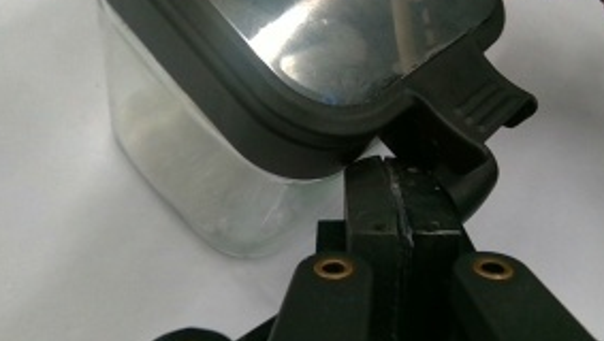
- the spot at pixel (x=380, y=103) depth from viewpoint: 0.095 meters
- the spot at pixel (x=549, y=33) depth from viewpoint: 0.256 meters
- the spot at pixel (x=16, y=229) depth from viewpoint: 0.139 meters
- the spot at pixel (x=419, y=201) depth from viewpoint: 0.085 meters
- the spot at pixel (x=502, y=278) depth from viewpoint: 0.067 meters
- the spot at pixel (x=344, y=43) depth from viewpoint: 0.097 meters
